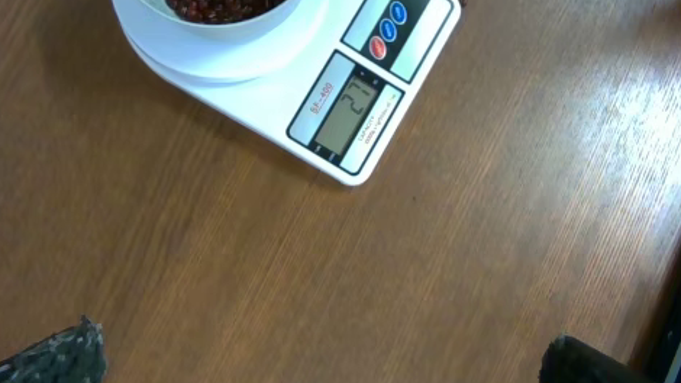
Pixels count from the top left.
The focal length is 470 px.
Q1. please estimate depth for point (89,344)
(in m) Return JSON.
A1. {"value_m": 0.089}

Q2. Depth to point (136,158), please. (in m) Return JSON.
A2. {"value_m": 0.324}

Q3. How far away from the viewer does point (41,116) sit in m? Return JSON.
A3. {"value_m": 0.324}

